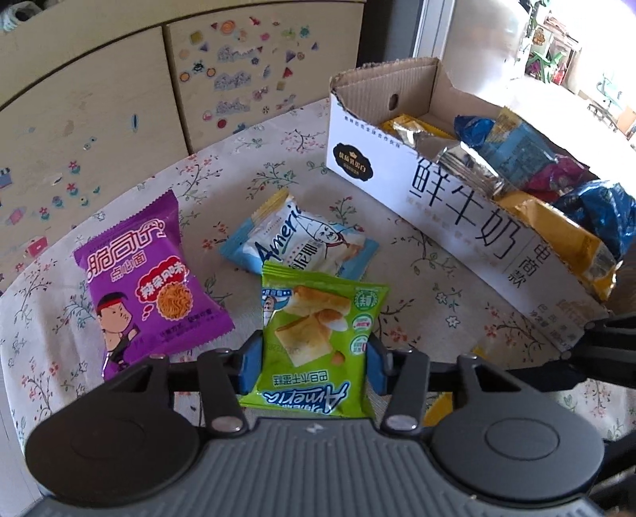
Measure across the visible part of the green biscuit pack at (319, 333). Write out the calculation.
Real size ≈ 6.9 cm
Edges: (306, 411), (329, 275)
Apparent size = √((329 − 306)² + (411 − 275)²) = 138 px
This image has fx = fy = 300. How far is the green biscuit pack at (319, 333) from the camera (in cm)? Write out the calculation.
Distance = focal length × real size ÷ apparent size = 300 × 6.9 ÷ 138 = 15.0 cm
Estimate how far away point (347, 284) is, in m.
0.15
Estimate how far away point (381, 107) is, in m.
0.25
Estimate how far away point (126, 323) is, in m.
0.14
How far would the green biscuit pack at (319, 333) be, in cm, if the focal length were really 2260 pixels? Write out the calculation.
Distance = focal length × real size ÷ apparent size = 2260 × 6.9 ÷ 138 = 113.0 cm
